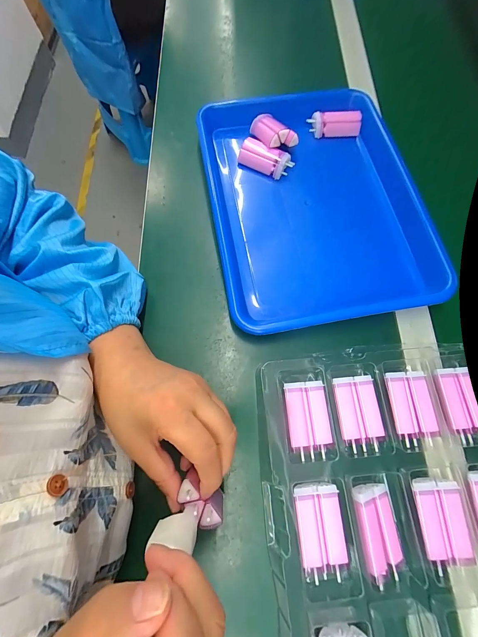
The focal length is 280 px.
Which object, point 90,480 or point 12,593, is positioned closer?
point 12,593

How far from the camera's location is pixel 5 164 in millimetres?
257

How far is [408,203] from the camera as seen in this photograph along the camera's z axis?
363 mm

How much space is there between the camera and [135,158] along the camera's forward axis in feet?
4.712

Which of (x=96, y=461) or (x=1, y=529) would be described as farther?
(x=96, y=461)

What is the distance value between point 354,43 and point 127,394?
1.074 m

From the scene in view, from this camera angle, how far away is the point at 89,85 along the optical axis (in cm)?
115.5

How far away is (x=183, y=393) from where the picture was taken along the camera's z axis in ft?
0.672

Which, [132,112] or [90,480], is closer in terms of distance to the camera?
[90,480]

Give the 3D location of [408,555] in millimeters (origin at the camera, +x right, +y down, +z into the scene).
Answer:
(149, 208, 242)

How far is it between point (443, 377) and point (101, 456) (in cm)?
32.4

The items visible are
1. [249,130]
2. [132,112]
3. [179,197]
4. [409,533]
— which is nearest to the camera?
[409,533]

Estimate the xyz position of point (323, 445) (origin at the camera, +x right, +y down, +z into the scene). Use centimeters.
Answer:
(7.8, 11.8, 25.5)

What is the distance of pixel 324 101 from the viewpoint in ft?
1.282

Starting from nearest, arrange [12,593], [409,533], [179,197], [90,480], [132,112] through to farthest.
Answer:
[12,593] → [90,480] → [409,533] → [179,197] → [132,112]

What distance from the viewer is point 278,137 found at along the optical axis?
0.353 m

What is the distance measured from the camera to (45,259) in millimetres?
250

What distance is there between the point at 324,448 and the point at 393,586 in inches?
4.47

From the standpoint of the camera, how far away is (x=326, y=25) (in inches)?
30.18

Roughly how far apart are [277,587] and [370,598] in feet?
0.262

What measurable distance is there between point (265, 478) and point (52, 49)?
106.82 inches

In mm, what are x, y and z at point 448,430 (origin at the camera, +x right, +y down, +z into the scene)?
(203, 109, 267)

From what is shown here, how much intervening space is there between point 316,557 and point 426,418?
16.0 cm
